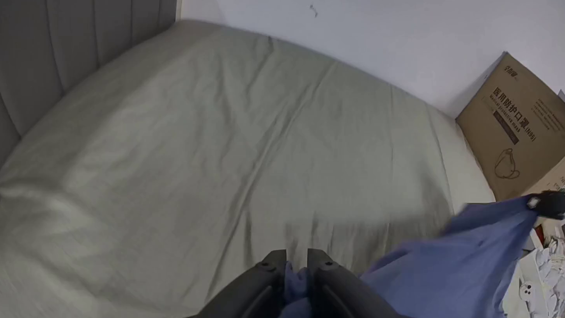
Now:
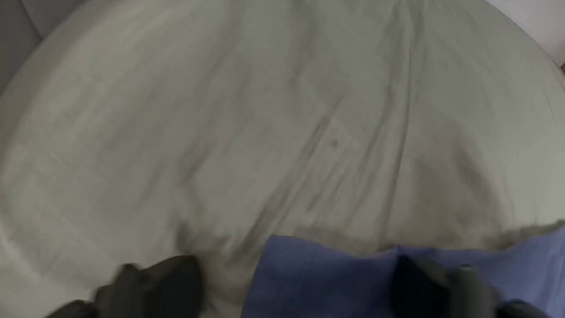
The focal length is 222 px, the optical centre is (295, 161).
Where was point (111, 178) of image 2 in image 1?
[159, 190]
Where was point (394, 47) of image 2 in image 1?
[265, 143]
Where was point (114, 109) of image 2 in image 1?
[155, 165]
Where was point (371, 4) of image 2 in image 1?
[263, 117]
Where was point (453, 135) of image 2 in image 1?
[281, 179]
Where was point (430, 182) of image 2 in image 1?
[266, 194]
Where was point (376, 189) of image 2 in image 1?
[245, 195]
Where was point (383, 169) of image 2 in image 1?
[248, 190]
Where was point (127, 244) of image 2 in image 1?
[168, 209]
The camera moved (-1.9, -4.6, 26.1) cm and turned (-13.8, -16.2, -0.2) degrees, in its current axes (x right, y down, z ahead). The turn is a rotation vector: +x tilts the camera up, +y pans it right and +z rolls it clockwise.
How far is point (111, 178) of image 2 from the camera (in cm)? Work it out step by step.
In image 1: (159, 190)
Lens distortion: too large to triangulate
Estimated depth ≈ 9.4 cm
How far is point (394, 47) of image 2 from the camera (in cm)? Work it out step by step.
In image 1: (265, 143)
Lens distortion: too large to triangulate
Estimated depth ≈ 15.7 cm
